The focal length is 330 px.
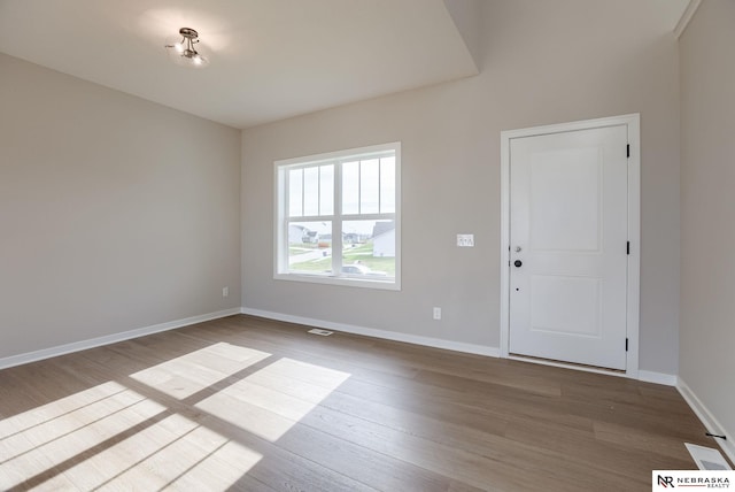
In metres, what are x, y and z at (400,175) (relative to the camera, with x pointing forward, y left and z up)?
(3.67, -0.36, 0.78)

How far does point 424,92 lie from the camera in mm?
3504

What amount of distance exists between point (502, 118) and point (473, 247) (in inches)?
49.4

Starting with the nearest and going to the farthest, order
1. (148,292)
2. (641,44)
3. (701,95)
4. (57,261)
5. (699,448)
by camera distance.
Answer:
(699,448), (701,95), (641,44), (57,261), (148,292)

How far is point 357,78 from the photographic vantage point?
3326 mm

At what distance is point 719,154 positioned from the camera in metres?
1.97

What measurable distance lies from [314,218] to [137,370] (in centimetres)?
249

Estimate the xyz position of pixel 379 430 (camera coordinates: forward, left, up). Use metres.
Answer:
(2.00, -0.07, -1.11)

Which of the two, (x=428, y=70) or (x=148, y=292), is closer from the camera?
(x=428, y=70)

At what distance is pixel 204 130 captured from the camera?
14.7ft

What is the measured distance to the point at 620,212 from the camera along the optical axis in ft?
8.96

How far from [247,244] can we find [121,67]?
8.28 ft

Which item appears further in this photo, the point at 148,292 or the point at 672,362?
the point at 148,292

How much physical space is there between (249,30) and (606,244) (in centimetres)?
336

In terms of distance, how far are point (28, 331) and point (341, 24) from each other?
3830mm

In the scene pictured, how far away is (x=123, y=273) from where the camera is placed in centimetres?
370

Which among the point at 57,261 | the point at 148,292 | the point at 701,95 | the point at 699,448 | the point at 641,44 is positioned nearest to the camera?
the point at 699,448

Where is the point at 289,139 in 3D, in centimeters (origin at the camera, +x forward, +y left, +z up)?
(448, 105, 144)

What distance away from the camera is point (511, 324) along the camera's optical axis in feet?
10.4

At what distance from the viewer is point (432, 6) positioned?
2.30 m

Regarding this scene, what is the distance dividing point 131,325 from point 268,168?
2.56 m

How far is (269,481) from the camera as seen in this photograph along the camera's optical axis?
5.21 ft

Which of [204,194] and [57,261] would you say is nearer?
[57,261]
